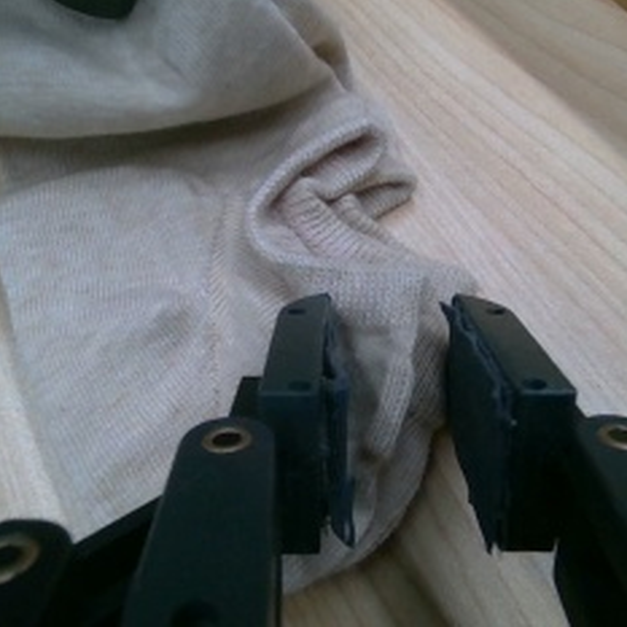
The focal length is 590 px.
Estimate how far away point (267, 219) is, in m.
0.113
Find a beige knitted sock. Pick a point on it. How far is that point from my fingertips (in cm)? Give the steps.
Where the fingertips would meet: at (387, 338), depth ≈ 11.2 cm
Beige knitted sock: at (168, 227), depth ≈ 11.8 cm
Forward = object depth - fingertip depth = 11.8 - 11.2 = 0.6 cm
Right of the fingertips ≈ -4.4 cm
Down from the fingertips ≈ -2.2 cm
Total distance = √(forward² + right² + down²) = √(0.6² + (-4.4)² + (-2.2)²) = 5.0 cm
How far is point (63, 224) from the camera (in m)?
0.119
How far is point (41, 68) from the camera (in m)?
0.104
